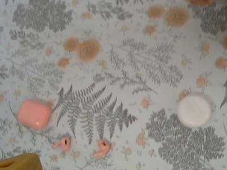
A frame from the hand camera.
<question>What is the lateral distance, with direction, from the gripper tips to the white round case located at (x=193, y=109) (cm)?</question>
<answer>It comes to 7.0 centimeters right.</answer>
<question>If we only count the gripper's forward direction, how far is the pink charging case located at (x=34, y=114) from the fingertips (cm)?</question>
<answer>Close to 25.4 centimeters.</answer>
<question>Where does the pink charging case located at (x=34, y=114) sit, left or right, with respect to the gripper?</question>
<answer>Left for the pink charging case located at (x=34, y=114).</answer>
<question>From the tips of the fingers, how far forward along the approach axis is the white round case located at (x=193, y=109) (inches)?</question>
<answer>Looks like 8.0 inches.</answer>
